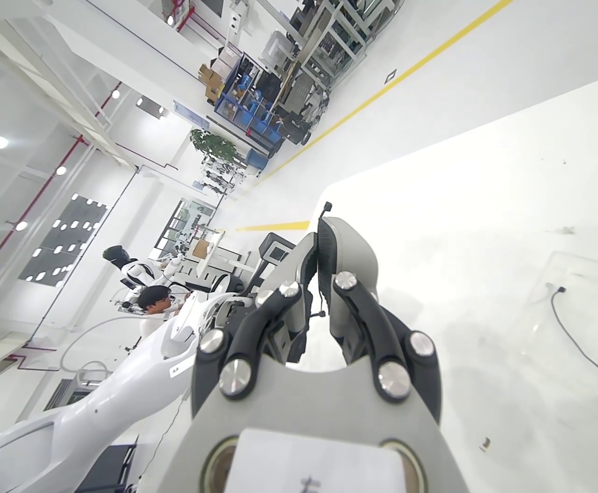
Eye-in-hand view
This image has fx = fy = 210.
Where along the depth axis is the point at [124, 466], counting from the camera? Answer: Approx. 350.8 cm
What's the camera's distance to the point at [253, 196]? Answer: Approx. 482.1 cm
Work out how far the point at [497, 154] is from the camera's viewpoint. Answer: Approx. 27.9 cm
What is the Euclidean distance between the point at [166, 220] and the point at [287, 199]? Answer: Approx. 443.6 cm
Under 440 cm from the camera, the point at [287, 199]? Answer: Yes
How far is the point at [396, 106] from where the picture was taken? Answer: Approx. 184.6 cm
